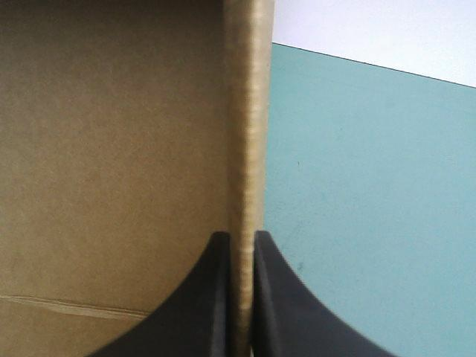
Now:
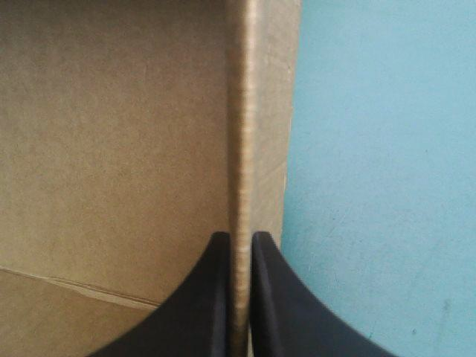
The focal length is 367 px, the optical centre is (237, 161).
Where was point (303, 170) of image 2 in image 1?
hidden
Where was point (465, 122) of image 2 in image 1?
[322, 144]
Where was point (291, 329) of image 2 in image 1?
on the gripper
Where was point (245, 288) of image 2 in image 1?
moved
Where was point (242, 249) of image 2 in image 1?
moved
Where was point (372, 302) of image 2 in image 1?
hidden
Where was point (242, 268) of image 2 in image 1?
moved
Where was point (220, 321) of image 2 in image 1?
on the gripper
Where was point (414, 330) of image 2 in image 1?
hidden
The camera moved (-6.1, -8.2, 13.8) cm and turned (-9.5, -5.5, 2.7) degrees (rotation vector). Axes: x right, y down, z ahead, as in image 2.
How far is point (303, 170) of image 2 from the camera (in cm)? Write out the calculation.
Match in image 1: hidden, so can't triangulate
Depth by eye ≈ 38.6 cm
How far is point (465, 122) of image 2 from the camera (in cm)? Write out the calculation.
Match in image 1: (322, 144)
Lens distortion: small
Without the rotation = (322, 144) rotated by (9.5, 5.5, -2.7) degrees = (360, 75)
Parallax in x = 360 - 465 = -105 px
Pixels from centre = 360 - 237 = 123 px
Depth = (focal length × move right - pixels from centre × move ahead) / parallax = (367 × (-6.1) - 123 × 13.8) / (-105) = (-2238.7 - 1697.4) / (-105) = -3936.1 / (-105) = 37.5 cm
